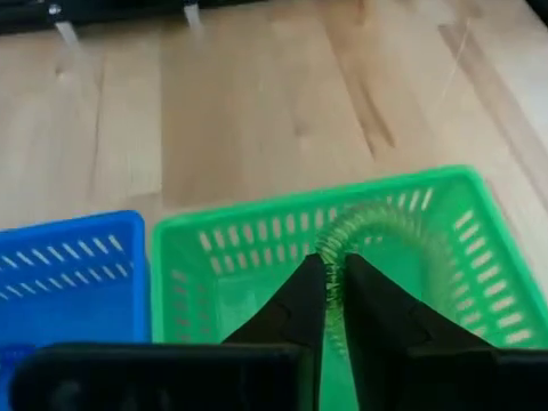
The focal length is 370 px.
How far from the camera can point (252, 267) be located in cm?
20.2

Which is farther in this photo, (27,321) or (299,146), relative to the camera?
(299,146)

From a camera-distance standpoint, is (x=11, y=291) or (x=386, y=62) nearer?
(x=11, y=291)

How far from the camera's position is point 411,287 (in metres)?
0.197

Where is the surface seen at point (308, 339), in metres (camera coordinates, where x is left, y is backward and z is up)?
(-0.006, -0.060, -0.022)

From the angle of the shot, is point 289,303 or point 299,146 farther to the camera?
point 299,146

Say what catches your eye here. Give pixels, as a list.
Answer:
- green coil (384,228)

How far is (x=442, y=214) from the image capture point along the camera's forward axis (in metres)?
0.185

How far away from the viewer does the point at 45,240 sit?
6.75 inches

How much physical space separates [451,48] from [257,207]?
237 mm

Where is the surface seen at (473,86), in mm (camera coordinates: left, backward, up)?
(-151, -272, 91)

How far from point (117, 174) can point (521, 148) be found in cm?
27.3

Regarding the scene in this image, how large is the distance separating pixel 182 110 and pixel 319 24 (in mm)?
142

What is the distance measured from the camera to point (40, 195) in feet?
0.809

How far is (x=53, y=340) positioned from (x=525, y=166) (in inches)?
11.80

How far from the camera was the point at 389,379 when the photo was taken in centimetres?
6.1

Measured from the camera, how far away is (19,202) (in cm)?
24.5

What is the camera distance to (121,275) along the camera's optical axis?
203 mm
